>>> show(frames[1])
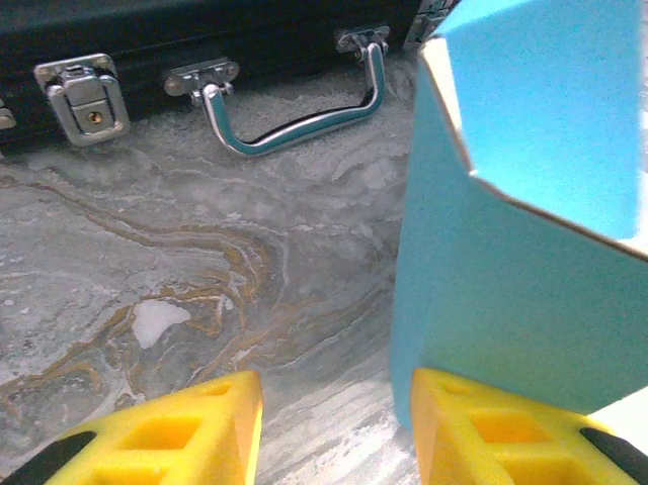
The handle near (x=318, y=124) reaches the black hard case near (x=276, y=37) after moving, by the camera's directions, 2 centimetres to the left, 4 centimetres up and 2 centimetres back.
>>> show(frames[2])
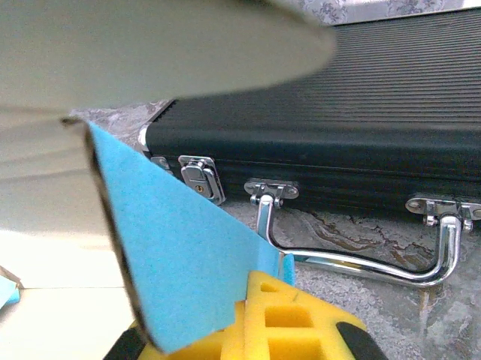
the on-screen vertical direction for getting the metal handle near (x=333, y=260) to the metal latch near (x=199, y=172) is up
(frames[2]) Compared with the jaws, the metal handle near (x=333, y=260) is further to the right in the image.
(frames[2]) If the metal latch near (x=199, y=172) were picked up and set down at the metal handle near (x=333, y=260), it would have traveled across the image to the right.
